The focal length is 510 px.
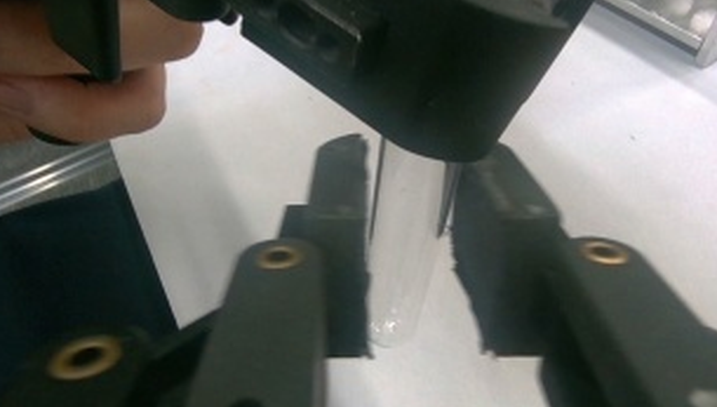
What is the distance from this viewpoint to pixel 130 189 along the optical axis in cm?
24.9

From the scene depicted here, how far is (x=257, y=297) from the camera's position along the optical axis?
65 millimetres

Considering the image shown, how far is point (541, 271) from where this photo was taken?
7.6cm

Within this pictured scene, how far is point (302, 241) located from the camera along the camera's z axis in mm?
77

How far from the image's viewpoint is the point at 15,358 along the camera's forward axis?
23.9 centimetres

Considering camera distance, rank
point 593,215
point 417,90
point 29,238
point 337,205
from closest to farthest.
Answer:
point 417,90, point 337,205, point 593,215, point 29,238

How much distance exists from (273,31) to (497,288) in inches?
1.99

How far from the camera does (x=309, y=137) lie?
25.6cm

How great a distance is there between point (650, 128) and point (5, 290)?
0.325 m

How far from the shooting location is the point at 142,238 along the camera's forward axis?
9.27 inches

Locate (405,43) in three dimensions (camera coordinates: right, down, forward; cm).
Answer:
(0.5, -1.7, 5.5)

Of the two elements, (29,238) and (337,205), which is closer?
(337,205)

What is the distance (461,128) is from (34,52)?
10.3 centimetres

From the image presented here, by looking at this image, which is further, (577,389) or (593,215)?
(593,215)

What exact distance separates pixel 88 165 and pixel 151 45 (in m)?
1.238

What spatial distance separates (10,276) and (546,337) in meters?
0.282

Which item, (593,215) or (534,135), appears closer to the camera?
(593,215)

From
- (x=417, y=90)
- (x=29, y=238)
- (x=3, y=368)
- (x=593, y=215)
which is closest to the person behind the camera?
(x=417, y=90)

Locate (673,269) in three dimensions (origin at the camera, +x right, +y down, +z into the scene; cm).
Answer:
(11.9, 2.5, 19.0)

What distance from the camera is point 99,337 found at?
0.208 ft

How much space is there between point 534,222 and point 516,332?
1.9cm

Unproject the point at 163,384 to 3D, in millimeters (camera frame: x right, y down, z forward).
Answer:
(-24, 22, 64)

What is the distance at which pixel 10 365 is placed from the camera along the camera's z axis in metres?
0.237
